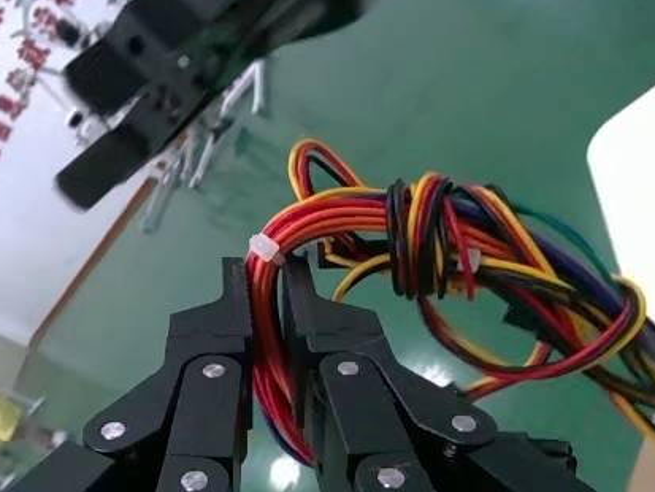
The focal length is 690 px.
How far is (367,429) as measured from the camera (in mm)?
106

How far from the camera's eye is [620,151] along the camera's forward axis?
103.5 centimetres

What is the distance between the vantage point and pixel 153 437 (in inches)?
4.04

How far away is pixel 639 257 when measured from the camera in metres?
0.905
